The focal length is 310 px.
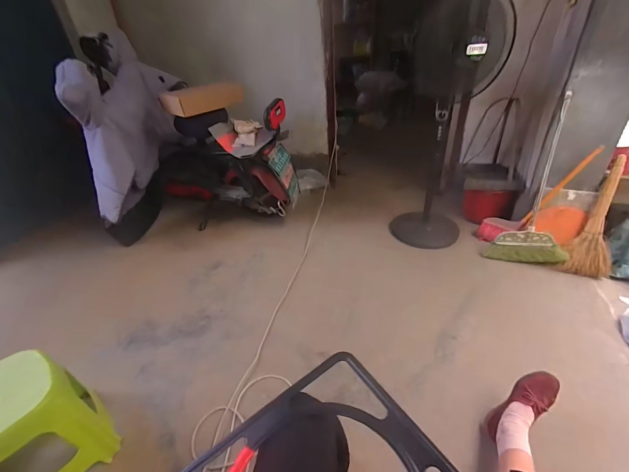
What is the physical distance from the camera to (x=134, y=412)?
114.8cm

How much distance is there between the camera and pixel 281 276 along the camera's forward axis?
5.255ft

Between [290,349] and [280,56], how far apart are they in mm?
2039

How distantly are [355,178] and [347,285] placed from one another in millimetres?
1638

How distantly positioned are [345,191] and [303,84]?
88.4cm

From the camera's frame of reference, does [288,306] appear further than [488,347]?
Yes

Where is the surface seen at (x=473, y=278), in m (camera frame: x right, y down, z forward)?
(0.762, 0.202, 1.463)

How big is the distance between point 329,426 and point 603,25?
65.59 inches

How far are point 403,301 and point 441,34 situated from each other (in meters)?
1.120

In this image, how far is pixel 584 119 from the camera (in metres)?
1.370

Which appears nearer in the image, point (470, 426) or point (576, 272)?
point (470, 426)

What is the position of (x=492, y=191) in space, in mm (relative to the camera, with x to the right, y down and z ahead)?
(1008, -253, 1728)

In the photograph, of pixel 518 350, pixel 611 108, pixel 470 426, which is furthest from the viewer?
pixel 611 108

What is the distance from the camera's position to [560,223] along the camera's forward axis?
1.478m

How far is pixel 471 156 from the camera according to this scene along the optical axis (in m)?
1.812

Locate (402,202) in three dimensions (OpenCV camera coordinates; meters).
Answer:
(0.711, -0.275, 2.476)

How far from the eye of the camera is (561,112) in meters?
1.344

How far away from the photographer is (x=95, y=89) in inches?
61.95

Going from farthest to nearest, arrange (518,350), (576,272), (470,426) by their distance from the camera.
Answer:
(576,272) > (518,350) > (470,426)

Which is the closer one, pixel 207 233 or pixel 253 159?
pixel 253 159

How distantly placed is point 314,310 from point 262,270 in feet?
1.421

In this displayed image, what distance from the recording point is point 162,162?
2.157 meters

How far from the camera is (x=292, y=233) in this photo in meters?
1.941
